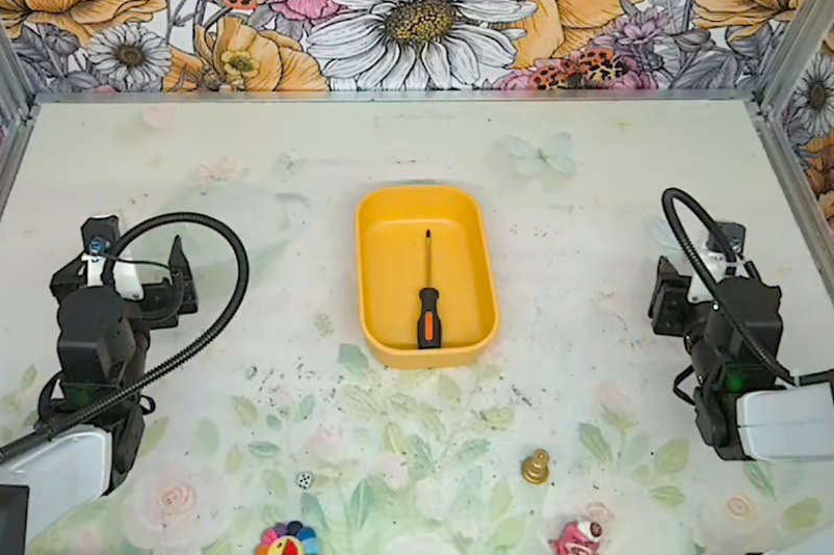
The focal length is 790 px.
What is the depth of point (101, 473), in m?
0.639
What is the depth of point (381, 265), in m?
1.030
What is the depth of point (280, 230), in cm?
108.4
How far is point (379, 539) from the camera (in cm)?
82.4
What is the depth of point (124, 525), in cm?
83.4
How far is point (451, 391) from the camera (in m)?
0.930
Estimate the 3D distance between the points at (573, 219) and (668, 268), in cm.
21.5
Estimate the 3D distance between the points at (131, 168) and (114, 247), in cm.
43.0
